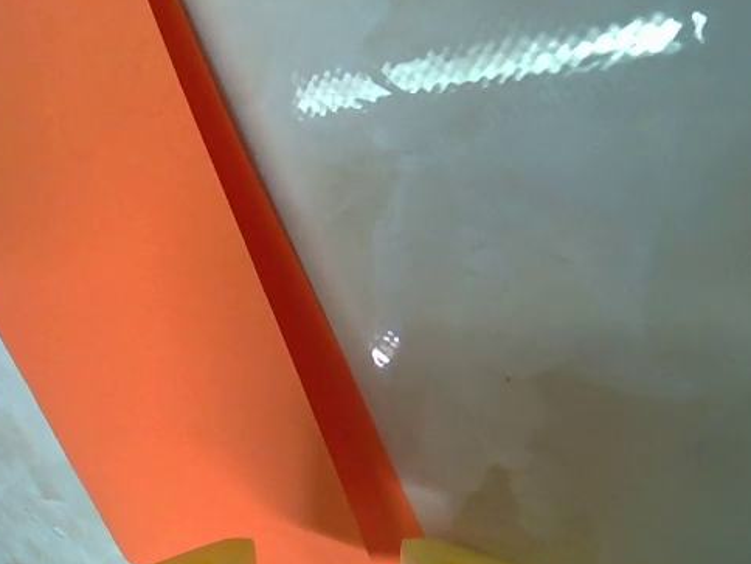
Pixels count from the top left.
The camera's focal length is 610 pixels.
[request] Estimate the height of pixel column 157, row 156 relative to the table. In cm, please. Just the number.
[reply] 0.0
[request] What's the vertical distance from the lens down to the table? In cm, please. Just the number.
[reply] 6.5
